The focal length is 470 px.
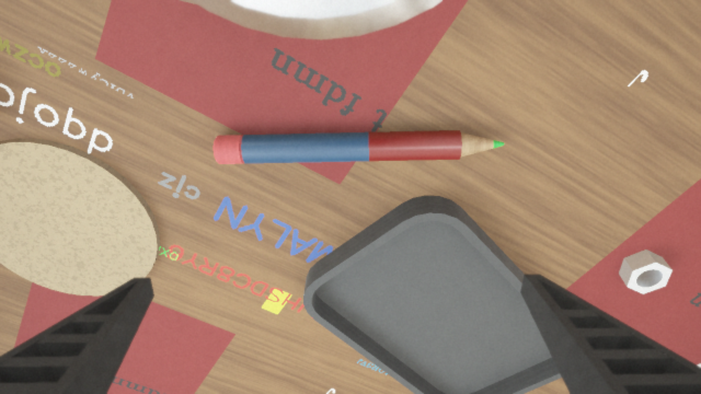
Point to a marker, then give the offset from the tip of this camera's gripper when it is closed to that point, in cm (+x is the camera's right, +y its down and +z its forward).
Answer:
[348, 147], offset (0.2, -4.3, 8.6)

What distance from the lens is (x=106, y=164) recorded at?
0.223 meters

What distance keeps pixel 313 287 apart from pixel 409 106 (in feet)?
0.347

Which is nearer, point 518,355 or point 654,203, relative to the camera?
point 654,203

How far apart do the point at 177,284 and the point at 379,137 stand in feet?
0.491

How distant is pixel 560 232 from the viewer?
23.7 centimetres

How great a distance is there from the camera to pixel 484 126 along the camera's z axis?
0.206 metres

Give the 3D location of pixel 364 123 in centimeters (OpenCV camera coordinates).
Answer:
(0.6, -3.3, 20.7)

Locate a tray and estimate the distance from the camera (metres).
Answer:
[432, 303], 0.265 metres

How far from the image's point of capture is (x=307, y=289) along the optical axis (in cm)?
24.5

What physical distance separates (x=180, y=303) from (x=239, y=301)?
36 millimetres

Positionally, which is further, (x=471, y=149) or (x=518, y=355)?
(x=518, y=355)

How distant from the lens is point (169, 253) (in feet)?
0.832

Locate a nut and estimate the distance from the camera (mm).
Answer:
(647, 278), 246 mm

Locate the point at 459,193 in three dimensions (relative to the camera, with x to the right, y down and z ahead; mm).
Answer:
(53, -2, 226)

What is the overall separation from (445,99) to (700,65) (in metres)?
0.102

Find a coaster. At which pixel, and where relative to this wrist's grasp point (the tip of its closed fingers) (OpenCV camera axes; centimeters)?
(71, 219), offset (-13.9, -1.0, 12.4)

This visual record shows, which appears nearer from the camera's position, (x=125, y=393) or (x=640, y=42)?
(x=640, y=42)

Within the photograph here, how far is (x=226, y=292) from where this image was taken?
0.269 m

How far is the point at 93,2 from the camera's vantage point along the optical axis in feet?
0.597

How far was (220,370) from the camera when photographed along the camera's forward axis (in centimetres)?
31.1
